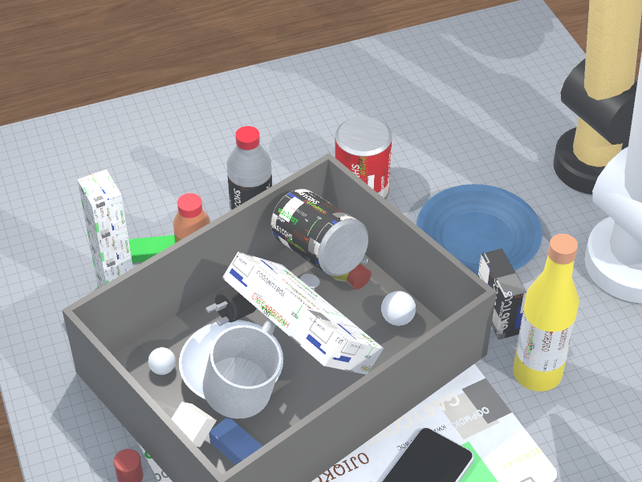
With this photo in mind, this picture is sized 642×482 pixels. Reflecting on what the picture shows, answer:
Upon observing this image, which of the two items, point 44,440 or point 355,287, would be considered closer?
point 44,440

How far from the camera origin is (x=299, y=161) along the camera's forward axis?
185.3 cm

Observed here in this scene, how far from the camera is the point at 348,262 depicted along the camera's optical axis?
1.595 metres

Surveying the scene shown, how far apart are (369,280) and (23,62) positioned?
194.0cm

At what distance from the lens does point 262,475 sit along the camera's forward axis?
1416mm

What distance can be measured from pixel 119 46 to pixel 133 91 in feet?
0.587

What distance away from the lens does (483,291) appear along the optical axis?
154.2 cm

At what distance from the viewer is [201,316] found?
1660mm

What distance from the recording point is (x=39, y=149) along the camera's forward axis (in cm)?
186.9

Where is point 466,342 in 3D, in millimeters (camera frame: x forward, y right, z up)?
(1564, 172, -120)

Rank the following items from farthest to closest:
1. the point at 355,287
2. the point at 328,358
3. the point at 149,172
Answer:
the point at 149,172 > the point at 355,287 > the point at 328,358

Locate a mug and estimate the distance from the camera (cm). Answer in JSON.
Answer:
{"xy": [244, 367], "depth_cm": 155.7}

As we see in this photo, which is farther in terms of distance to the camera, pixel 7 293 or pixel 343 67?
pixel 343 67

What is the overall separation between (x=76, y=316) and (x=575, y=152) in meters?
0.722

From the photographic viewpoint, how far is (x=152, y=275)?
1.579 meters

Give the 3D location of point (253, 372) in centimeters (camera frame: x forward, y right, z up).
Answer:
(155.5, -7.9, -15.4)

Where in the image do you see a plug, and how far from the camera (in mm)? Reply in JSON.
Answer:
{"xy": [230, 306], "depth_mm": 1596}

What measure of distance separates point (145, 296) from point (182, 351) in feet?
0.263

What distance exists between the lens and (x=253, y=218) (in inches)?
64.92
